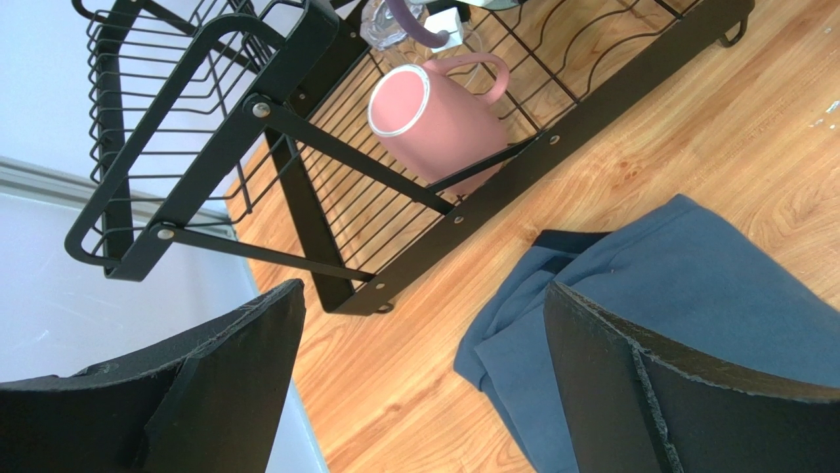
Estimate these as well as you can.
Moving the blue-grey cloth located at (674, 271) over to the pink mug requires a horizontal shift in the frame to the left.
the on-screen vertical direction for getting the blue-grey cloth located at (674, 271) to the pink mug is up
